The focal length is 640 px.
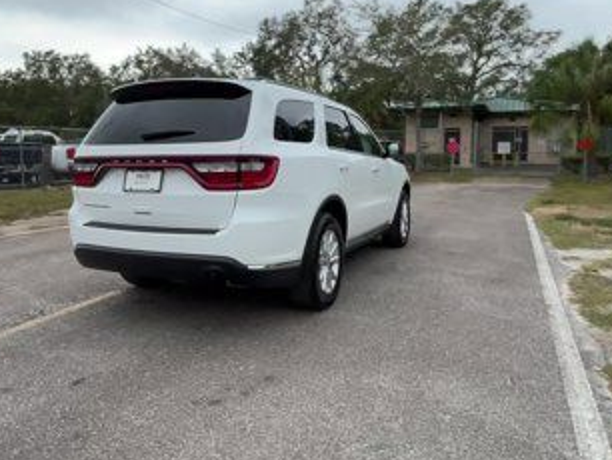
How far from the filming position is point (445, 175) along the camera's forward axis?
3301 cm

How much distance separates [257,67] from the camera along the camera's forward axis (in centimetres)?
4179

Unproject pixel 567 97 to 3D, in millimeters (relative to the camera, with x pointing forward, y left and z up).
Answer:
(25280, -10012, 5213)

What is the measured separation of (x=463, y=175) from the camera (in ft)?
107

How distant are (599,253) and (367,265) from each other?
3.50m

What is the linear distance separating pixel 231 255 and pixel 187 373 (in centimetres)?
88

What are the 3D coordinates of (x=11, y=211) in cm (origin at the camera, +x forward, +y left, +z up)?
(1233, 594, 40)

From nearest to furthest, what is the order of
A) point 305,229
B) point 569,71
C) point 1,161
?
point 305,229 → point 1,161 → point 569,71

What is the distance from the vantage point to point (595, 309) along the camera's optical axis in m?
5.88

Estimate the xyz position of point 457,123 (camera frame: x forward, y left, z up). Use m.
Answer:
(40.04, -9.24, 6.73)

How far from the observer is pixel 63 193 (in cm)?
1548

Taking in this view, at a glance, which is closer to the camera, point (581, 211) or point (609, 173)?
point (581, 211)

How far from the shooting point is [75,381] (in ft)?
12.7

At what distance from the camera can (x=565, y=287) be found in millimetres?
6775

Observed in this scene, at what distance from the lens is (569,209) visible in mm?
14595

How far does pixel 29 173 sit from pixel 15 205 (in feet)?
16.6

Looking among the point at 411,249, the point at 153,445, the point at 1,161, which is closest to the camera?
the point at 153,445

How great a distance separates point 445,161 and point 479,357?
34.3m

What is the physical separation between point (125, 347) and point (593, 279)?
5.14 meters

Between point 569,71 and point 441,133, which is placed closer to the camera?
point 569,71

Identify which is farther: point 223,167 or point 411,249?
point 411,249

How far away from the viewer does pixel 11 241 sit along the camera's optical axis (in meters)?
9.15

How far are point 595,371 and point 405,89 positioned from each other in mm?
29317
